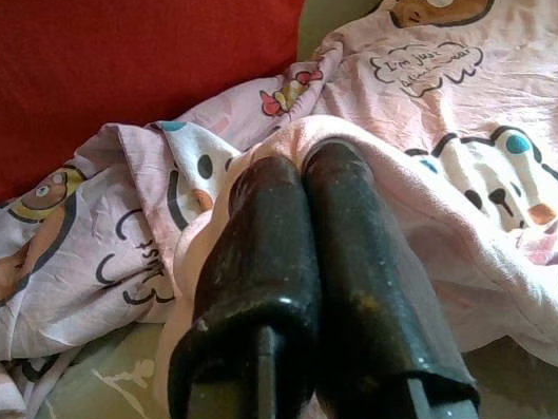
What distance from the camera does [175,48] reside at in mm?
471

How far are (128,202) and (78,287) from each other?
0.299ft

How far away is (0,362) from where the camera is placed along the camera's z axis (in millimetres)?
377

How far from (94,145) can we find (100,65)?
3.13 inches

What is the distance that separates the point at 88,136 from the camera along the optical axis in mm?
474

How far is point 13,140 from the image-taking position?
0.417 meters

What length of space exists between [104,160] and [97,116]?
0.188 ft

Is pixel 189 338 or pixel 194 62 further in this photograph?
pixel 194 62

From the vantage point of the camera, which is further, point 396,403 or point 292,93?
point 292,93

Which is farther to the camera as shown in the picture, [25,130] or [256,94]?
[256,94]

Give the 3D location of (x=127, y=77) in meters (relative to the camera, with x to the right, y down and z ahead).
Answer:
(-0.162, -0.140, 0.451)

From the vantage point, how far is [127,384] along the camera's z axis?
37.5cm

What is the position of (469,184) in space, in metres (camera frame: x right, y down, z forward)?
(0.212, -0.028, 0.463)

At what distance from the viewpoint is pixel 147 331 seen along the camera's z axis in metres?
0.403

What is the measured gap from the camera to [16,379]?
0.383m

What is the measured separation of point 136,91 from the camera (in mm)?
474

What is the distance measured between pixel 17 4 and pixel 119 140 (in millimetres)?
140
